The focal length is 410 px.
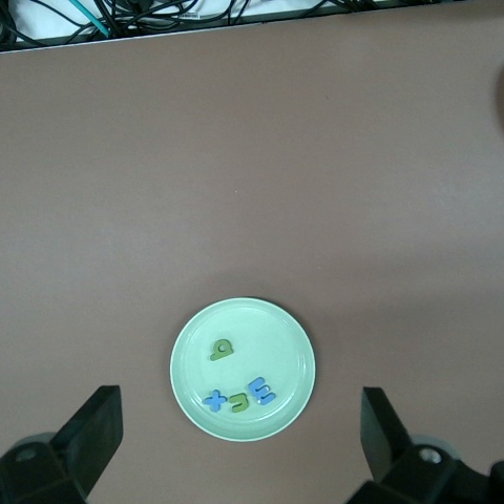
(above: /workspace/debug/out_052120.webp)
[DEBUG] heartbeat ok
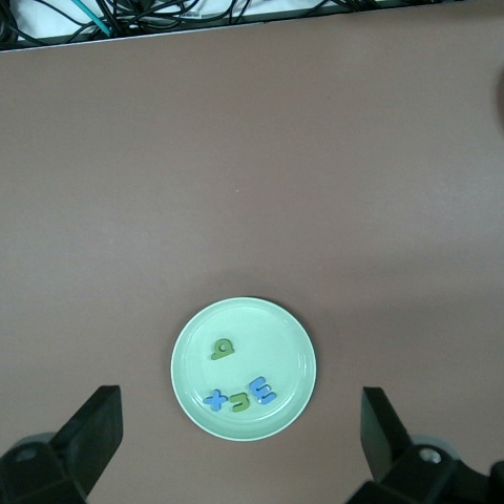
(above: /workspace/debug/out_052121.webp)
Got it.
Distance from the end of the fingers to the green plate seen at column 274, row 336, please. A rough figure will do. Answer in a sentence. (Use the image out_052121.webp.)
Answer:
From the end effector fingertips to the green plate seen at column 274, row 336 it is 423 mm.
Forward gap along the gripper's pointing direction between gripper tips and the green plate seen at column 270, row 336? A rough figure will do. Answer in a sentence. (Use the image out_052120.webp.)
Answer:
Depth-wise, along the approach, the green plate seen at column 270, row 336 lies in front of the fingers by 413 mm.
